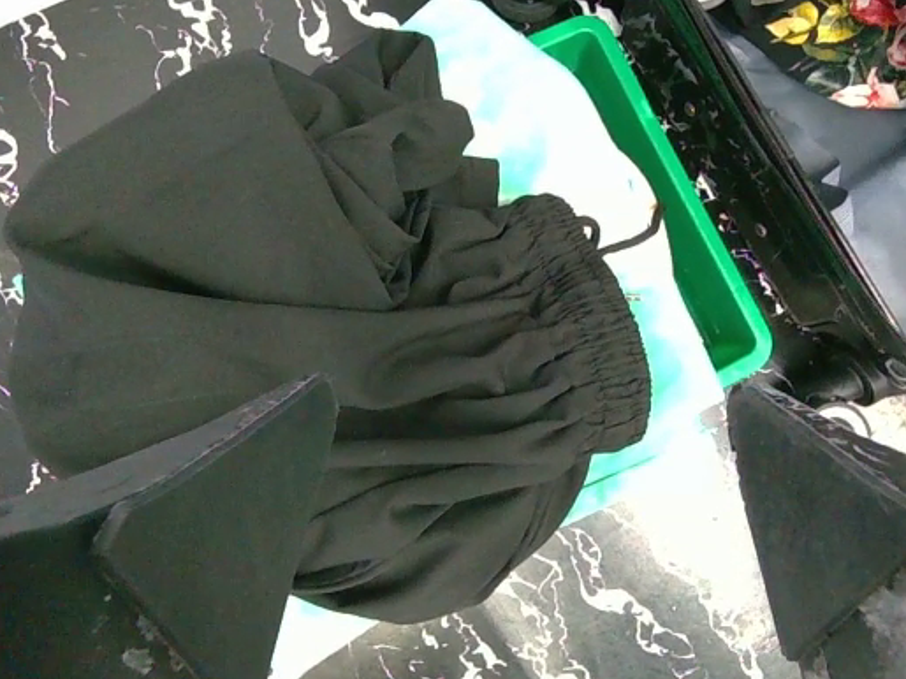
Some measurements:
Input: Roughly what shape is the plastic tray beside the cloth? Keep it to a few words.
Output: A long rectangle with rounded corners
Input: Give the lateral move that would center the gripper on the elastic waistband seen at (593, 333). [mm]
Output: Estimate: 26 millimetres right.
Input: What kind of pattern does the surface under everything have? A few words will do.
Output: Black with white marble-like veins
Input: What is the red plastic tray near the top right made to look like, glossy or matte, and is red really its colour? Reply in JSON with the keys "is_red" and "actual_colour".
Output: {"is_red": false, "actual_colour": "green"}
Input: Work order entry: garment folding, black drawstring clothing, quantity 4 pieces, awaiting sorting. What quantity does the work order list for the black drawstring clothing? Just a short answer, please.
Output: 4 pieces
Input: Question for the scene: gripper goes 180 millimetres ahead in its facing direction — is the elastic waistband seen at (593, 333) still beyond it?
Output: No.
